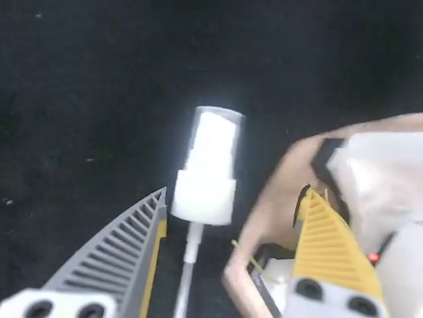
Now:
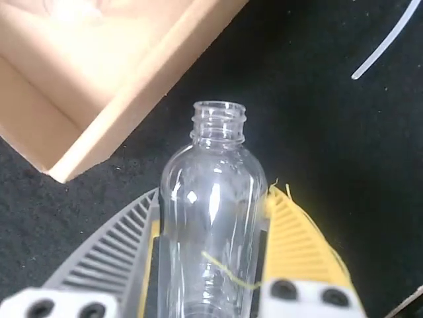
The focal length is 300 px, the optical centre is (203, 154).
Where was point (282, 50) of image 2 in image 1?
out of view
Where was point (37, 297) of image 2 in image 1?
on the gripper
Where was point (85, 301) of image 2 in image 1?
on the gripper
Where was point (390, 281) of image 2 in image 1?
out of view
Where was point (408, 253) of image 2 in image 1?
out of view
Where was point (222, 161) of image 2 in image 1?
out of view
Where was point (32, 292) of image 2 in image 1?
on the gripper
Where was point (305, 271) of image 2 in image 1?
on the gripper
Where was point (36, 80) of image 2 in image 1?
out of view
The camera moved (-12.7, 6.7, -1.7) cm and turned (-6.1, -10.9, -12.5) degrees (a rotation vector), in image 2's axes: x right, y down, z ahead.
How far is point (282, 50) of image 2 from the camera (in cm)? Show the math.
Match in image 1: out of view, so can't triangulate
Depth ≈ 16.1 cm
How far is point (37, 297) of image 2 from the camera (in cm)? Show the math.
Match in image 1: it moves with the camera, so can't triangulate
Depth ≈ 7.1 cm
